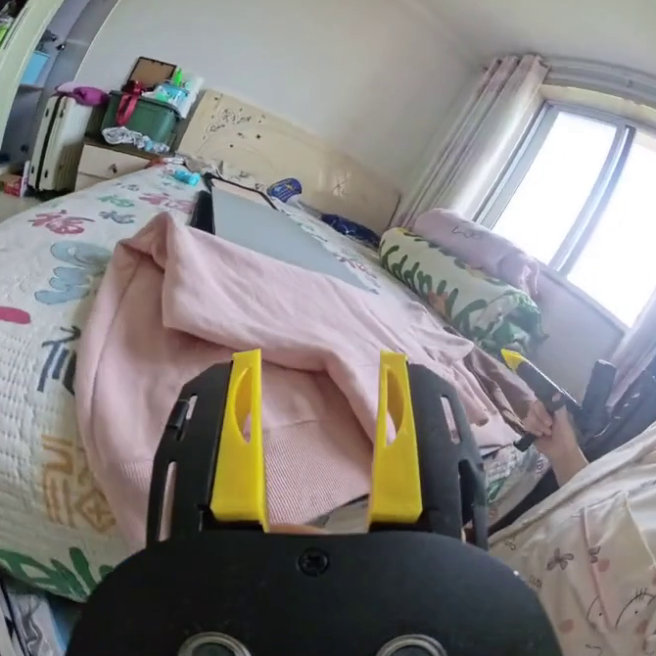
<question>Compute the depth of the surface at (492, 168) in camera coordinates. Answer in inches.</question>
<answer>74.1 in</answer>
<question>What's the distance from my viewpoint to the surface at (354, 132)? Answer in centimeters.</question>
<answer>214.8 cm</answer>
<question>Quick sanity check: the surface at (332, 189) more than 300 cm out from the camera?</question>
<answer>No</answer>
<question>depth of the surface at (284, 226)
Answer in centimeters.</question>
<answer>111.8 cm</answer>
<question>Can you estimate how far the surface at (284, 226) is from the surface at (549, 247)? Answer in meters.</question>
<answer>1.858 m</answer>
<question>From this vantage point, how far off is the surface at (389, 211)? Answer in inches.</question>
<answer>105.2 in</answer>
